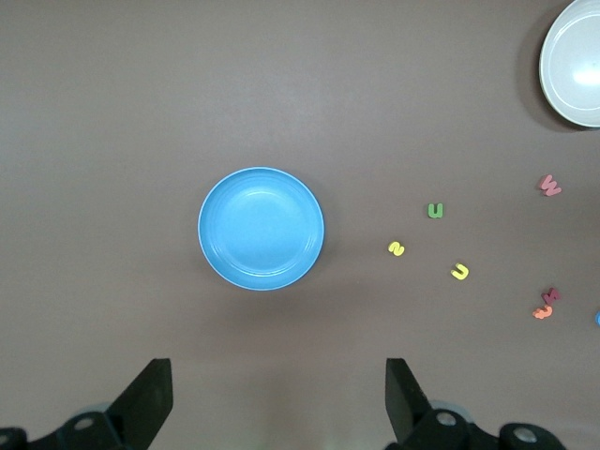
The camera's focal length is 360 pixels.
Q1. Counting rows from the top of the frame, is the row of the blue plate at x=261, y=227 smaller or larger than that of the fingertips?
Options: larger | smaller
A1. smaller

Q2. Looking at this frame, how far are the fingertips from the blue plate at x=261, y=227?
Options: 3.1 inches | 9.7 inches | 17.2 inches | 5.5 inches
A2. 17.2 inches

